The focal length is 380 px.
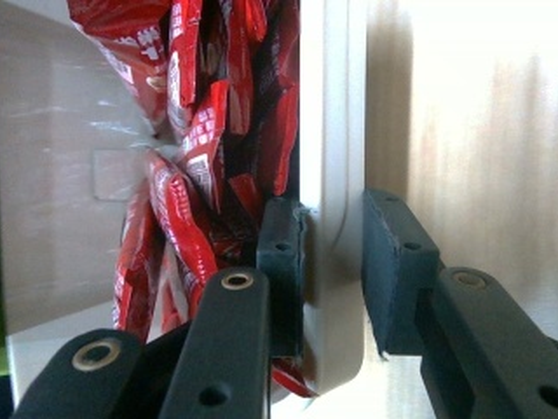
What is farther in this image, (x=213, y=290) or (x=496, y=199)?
(x=496, y=199)

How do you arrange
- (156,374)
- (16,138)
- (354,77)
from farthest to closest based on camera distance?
(16,138) > (354,77) > (156,374)

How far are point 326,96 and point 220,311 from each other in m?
0.055

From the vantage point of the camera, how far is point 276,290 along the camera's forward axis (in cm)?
7.8

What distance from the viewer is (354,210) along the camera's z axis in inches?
3.79

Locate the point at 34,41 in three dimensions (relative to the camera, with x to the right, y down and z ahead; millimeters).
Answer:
(-97, -67, 154)

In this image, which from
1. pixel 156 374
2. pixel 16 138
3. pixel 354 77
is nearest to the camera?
pixel 156 374

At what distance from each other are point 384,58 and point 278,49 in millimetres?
62

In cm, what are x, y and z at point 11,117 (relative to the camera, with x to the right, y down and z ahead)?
(-10.5, -3.6, 15.3)

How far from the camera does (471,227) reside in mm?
119

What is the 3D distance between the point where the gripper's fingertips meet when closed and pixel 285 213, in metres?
0.025

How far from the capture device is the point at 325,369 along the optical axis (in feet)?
0.308

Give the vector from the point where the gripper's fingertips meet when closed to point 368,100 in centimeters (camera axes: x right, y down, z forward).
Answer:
(2.2, -5.2, 3.9)

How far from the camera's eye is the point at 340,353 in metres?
0.096

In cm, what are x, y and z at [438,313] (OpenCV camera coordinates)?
(2.9, 1.9, 6.7)

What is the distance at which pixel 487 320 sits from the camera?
5.9 cm

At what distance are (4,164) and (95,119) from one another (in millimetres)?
39

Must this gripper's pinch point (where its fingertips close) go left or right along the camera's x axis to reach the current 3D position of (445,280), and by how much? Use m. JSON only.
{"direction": "right", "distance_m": 0.016}

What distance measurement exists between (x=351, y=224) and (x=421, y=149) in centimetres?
5.5

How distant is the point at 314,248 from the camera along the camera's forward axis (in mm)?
92

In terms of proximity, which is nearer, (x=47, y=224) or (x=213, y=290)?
(x=213, y=290)

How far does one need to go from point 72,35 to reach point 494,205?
0.174 m

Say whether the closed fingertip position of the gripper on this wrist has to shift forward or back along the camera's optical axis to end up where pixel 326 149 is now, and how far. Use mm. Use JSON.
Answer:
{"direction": "back", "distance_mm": 22}

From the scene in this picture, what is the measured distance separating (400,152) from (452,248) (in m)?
0.040

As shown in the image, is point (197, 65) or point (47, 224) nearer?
point (197, 65)

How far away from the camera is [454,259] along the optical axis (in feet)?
0.408

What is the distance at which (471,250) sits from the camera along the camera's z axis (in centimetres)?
11.9
